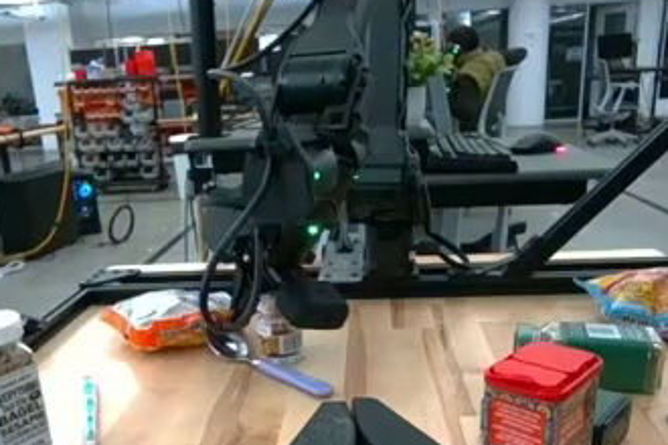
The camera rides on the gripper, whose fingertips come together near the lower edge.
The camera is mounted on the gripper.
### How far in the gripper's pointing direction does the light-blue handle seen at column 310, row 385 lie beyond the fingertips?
Around 39.6 cm forward.

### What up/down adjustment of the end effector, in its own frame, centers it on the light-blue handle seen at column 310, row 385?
Go 18.8 cm down.

